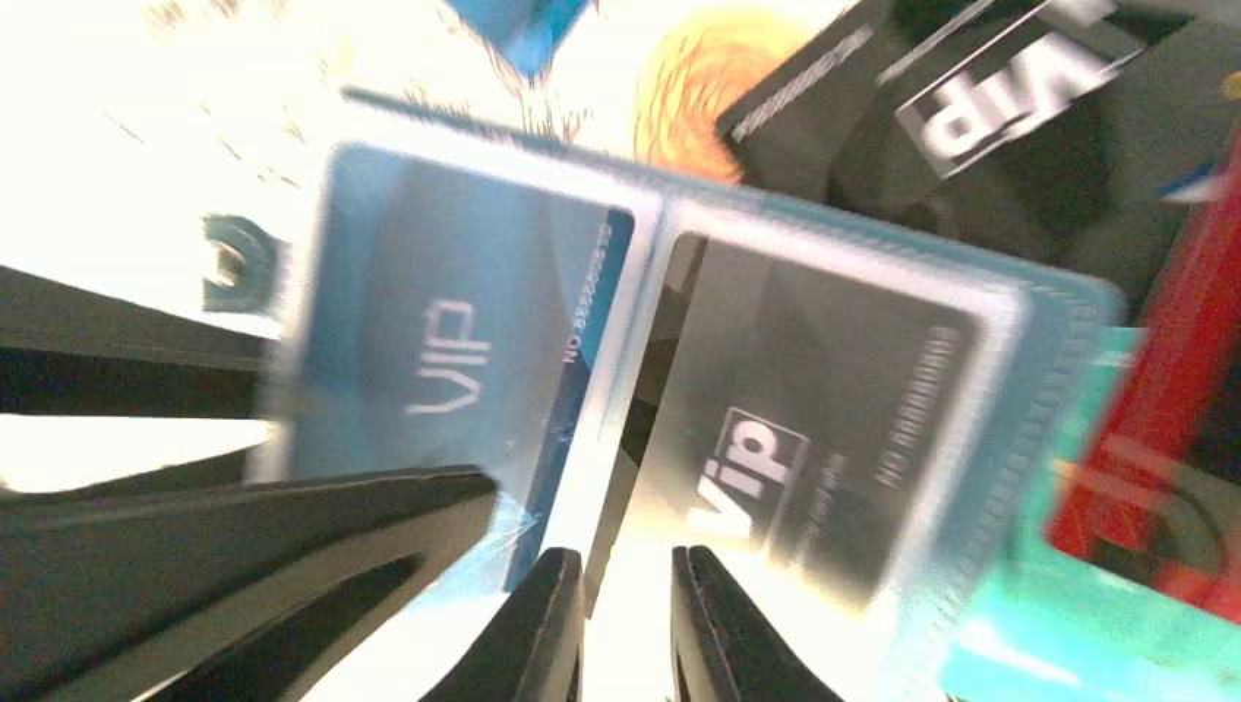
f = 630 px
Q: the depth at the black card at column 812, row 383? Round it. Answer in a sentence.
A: The distance between the lens and the black card at column 812, row 383 is 4 inches.
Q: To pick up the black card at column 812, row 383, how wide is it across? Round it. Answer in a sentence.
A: From the image, the width of the black card at column 812, row 383 is estimated at 2 inches.
